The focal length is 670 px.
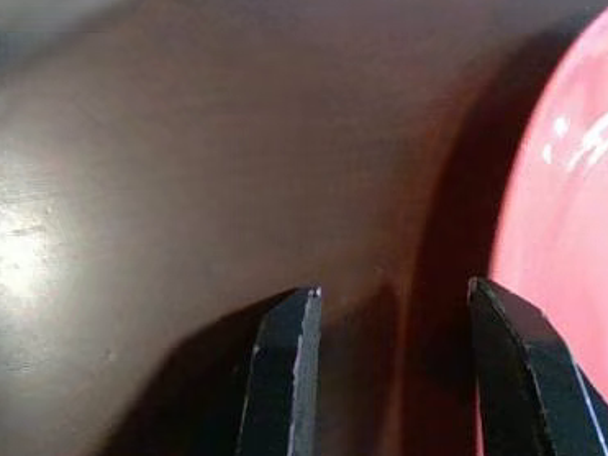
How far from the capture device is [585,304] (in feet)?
0.467

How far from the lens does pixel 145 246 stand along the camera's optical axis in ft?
0.319

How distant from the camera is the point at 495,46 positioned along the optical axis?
14.6cm

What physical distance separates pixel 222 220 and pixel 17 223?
0.097 feet

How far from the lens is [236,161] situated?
0.350ft

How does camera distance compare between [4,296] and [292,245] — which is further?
[292,245]

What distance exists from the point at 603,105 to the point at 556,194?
3.9 cm

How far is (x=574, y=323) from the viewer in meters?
0.139

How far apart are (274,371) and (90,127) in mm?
42

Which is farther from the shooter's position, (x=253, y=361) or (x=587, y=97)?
(x=587, y=97)

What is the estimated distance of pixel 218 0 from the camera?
0.106m

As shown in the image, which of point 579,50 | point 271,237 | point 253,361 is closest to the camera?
point 253,361

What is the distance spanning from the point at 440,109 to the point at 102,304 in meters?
0.077

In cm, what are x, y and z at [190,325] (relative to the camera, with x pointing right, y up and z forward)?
(-1.6, -1.4, 9.7)

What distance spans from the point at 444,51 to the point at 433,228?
0.132 feet

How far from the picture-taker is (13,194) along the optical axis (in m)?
0.087

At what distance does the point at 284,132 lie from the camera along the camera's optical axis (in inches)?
4.41

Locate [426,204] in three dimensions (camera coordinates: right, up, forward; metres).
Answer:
(0.022, 0.004, 0.121)

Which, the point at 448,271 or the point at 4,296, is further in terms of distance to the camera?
the point at 448,271

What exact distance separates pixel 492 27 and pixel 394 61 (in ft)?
0.109

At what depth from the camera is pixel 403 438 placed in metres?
0.115

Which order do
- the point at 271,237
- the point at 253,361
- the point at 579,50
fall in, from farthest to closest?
the point at 579,50, the point at 271,237, the point at 253,361

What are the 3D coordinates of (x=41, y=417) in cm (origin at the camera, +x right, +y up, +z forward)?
(-3.4, -2.4, 8.8)
